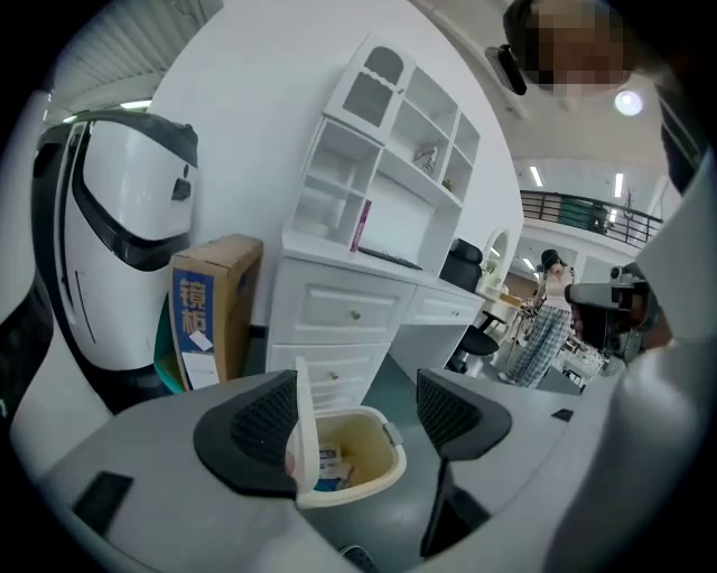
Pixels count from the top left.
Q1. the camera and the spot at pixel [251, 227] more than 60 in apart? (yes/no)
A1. no

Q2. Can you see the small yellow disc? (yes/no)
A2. no

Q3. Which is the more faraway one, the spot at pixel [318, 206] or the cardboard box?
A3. the spot at pixel [318, 206]

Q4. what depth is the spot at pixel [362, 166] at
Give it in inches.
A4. 30.3 in

